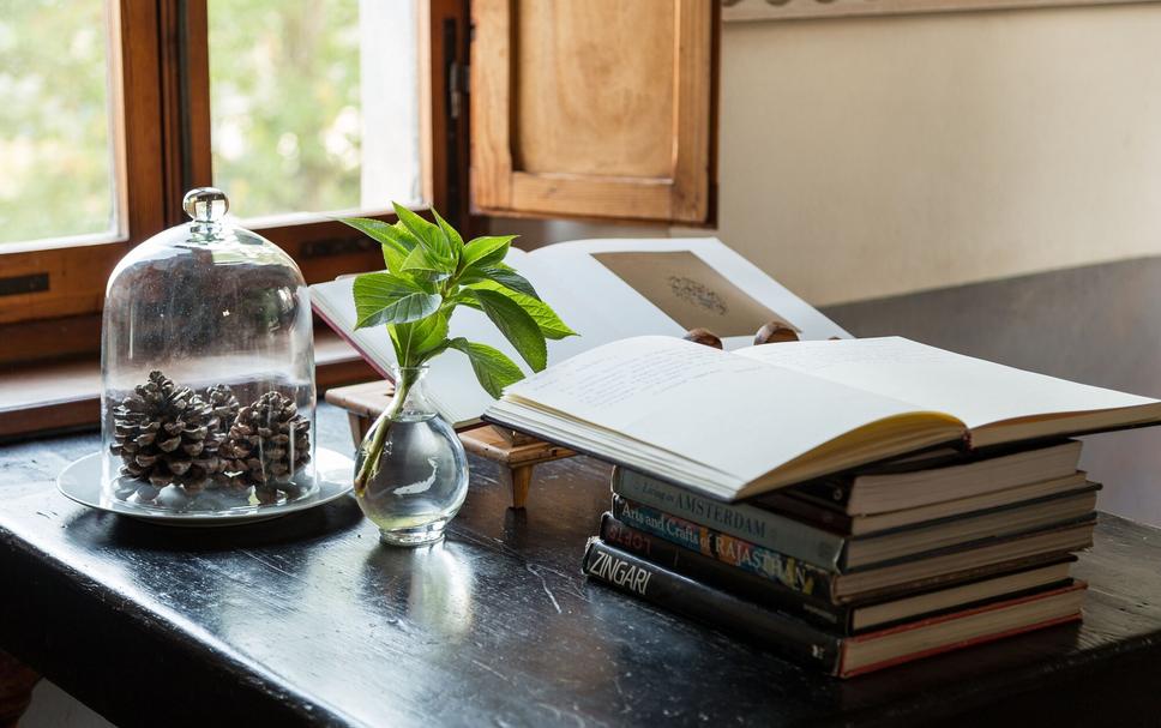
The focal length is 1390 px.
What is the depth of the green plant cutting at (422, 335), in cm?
100.5
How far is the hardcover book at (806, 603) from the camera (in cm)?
85.9
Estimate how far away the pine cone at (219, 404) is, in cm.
109.7
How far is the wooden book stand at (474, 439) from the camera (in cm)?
111.5
